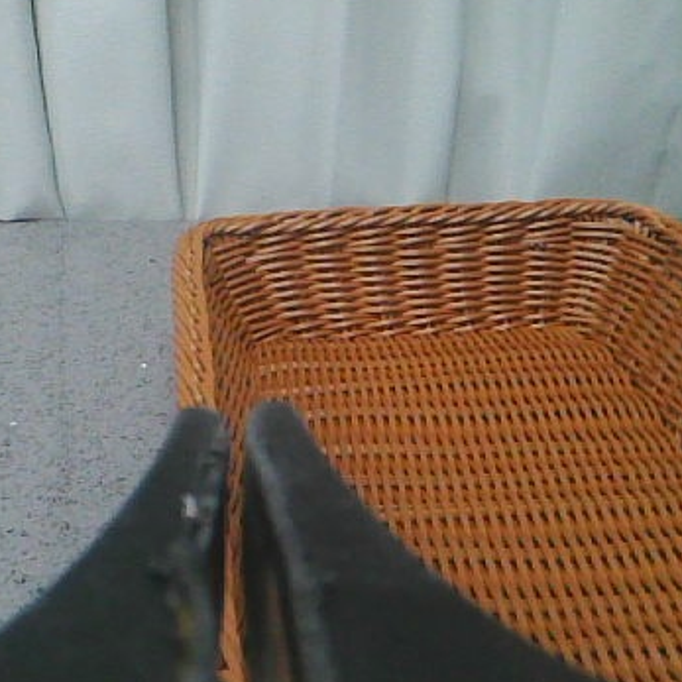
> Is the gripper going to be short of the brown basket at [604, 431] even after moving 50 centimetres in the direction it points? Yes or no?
No.
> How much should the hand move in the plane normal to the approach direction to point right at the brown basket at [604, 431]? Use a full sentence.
To line the gripper up with the brown basket at [604, 431] in its own frame, it should move 15.8 centimetres to the right and 14.1 centimetres down.
